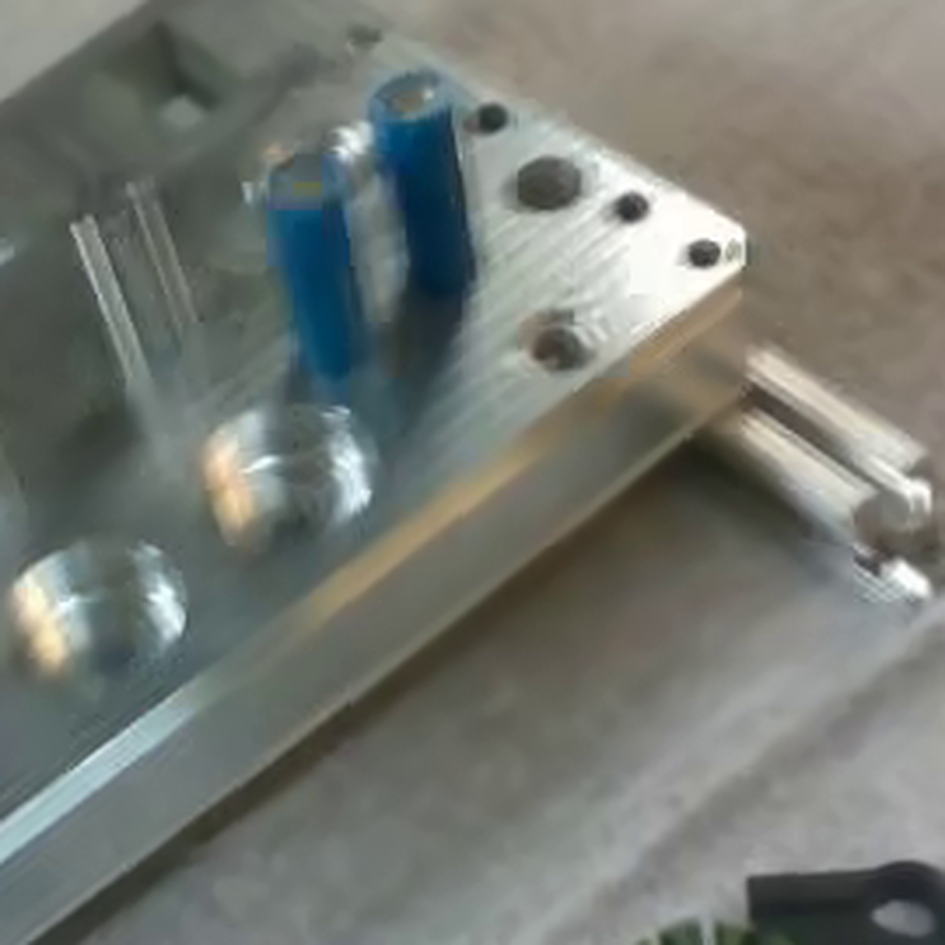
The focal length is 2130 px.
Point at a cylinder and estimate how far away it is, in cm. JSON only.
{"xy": [418, 120], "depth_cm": 42.2}
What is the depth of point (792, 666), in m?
0.45
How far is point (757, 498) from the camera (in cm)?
46.9
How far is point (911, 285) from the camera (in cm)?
49.4
